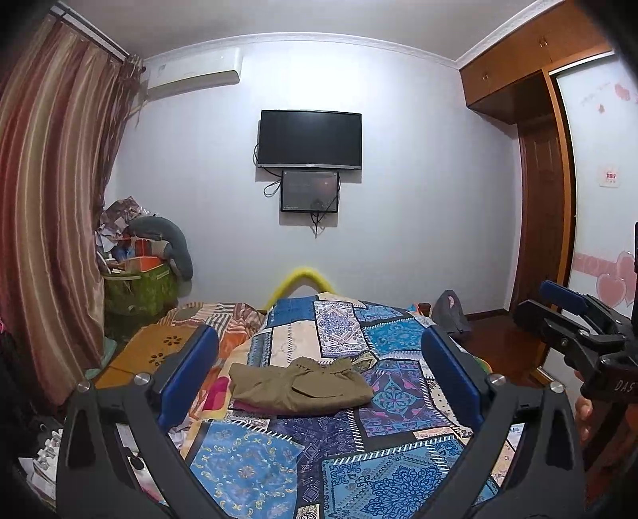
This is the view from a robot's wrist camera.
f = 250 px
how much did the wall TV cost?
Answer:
I can't tell the TV's price from a photo.
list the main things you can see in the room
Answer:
A bed with a patchwork cover, folded clothing, a striped curtain, a wall-mounted TV, an air conditioner, wooden cabinets and part of the gripper.
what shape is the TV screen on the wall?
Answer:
Rectangular
So how far is the blue patchwork bedspread at [359, 459] from the spot at pixel [352, 317], in feet? Leave out the unit.
Answer:
2.2
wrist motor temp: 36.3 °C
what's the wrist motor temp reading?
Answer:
36.3 °C
I'd like the distance from the camera to the blue patchwork bedspread at [359, 459]. Give it in feet. Leave out the unit.
Answer:
1.0
